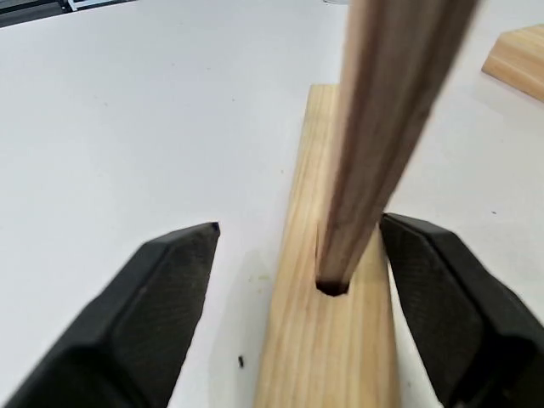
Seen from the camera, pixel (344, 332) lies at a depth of 7.9 cm.
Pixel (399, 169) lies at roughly 5.0 cm from the camera.
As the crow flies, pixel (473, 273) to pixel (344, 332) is 3.9 cm.
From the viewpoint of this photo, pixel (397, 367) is 7.9 cm away.
